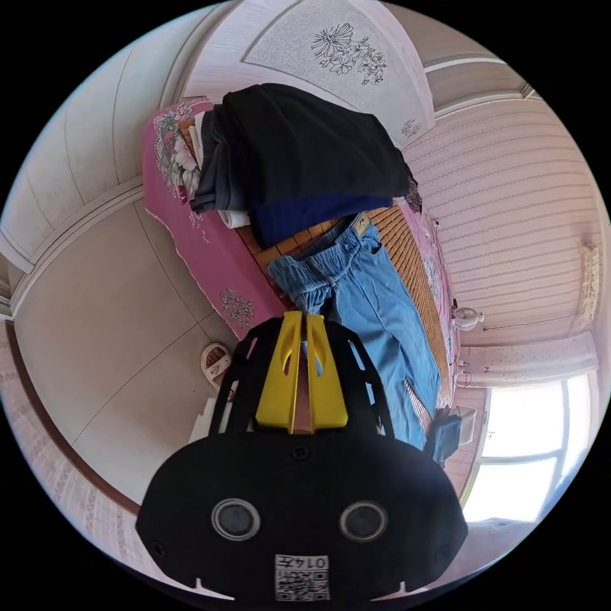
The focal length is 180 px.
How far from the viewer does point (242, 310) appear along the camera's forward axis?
341mm

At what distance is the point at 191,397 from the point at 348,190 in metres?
0.754

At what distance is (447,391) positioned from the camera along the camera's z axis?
105.2cm

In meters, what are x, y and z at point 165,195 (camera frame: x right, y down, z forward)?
(-0.327, -0.267, 0.276)

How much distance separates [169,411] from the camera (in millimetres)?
467

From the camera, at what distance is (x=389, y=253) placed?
0.524 metres

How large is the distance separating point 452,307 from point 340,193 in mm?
1781

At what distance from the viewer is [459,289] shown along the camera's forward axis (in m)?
1.728

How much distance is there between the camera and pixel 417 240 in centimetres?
83.8

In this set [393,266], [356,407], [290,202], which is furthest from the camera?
[393,266]

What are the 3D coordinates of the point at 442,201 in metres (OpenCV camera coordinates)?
(1.381, -1.141, 1.329)

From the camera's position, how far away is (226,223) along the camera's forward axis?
0.205 m

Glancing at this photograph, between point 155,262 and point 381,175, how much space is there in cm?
74.9

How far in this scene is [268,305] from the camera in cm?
27.0

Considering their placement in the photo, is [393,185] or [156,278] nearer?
[393,185]

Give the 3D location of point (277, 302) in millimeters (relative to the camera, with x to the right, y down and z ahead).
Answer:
(-45, -14, 257)

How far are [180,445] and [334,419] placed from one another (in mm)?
774

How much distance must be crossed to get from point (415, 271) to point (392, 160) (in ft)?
1.817

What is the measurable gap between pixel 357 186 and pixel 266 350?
0.253 meters

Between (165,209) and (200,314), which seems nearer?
(165,209)

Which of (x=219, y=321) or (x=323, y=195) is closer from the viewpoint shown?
(x=323, y=195)

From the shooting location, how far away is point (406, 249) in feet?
2.148

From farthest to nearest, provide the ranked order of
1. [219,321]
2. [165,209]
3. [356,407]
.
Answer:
[219,321], [165,209], [356,407]
